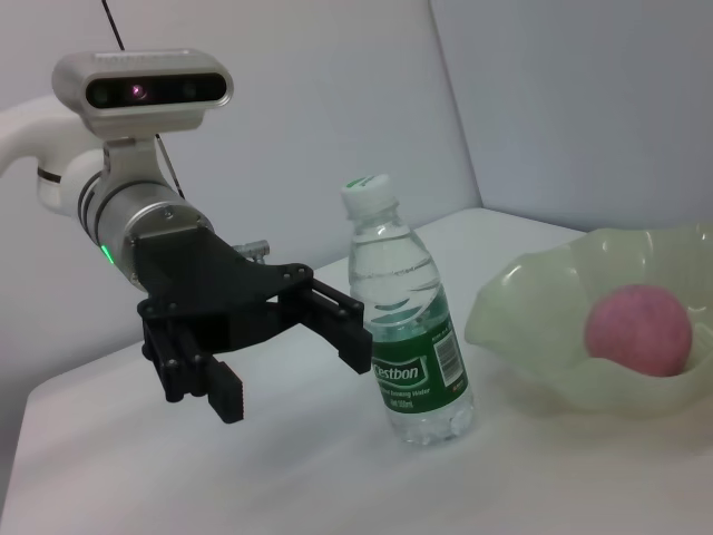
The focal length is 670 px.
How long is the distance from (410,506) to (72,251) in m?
0.547

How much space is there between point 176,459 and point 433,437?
0.210 meters

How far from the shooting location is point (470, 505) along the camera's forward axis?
38.3 cm

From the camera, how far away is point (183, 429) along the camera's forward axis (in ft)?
1.852

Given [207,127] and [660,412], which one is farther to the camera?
[207,127]

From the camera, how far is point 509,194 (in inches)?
33.35

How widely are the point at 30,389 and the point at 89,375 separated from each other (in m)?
0.099

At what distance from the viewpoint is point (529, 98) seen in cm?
73.4

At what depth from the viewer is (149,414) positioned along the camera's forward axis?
0.612 meters

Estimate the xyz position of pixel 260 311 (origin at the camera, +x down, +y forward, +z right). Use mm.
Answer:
(21, 339, -52)

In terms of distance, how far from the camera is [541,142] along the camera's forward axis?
746 millimetres

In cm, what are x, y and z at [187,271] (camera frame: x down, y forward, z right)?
(0.1, 35.1, -9.1)

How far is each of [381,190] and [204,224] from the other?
0.347 ft

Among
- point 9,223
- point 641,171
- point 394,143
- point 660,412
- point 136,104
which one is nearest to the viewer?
point 136,104

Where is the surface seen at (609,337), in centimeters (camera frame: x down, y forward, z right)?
(4.3, 42.6, 15.4)

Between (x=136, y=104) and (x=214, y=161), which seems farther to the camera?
(x=214, y=161)

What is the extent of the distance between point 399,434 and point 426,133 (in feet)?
1.700

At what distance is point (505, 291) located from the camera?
522 mm

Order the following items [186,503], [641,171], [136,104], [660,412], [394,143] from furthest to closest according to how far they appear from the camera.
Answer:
1. [394,143]
2. [641,171]
3. [186,503]
4. [660,412]
5. [136,104]

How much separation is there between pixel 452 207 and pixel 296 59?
28.5 centimetres

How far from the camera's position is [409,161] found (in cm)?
88.4

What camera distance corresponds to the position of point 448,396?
16.98 inches

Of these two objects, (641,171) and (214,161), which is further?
(214,161)
